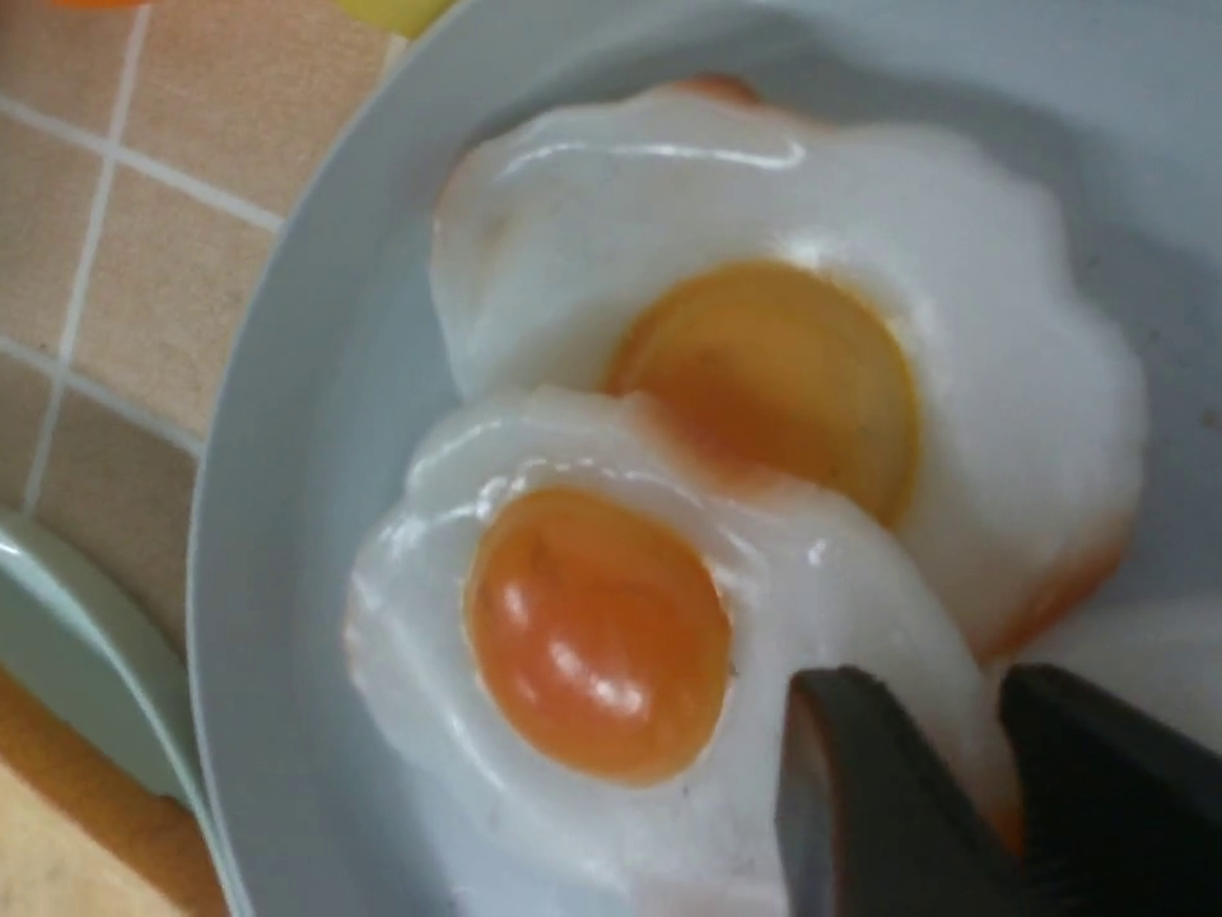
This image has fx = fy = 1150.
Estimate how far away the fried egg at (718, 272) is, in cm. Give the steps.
Actual span ≈ 8.3 cm
Endpoints: (473, 150), (1141, 482)
Span in pixels = √((1141 − 473)² + (482 − 150)²) = 746 px
Distance from the camera = focal length × actual span / span in pixels = 1150 × 8.3 / 746 = 12.8 cm
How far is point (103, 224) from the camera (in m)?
0.19
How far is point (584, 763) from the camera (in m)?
0.13
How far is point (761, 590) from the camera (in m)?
0.12
